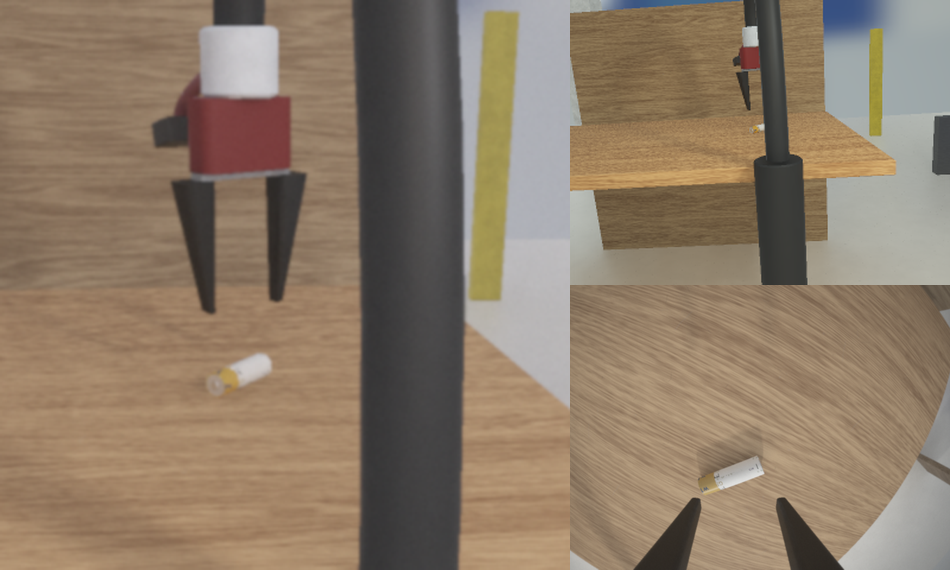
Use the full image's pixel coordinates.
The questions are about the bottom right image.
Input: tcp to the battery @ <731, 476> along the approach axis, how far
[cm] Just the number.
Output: 4.9
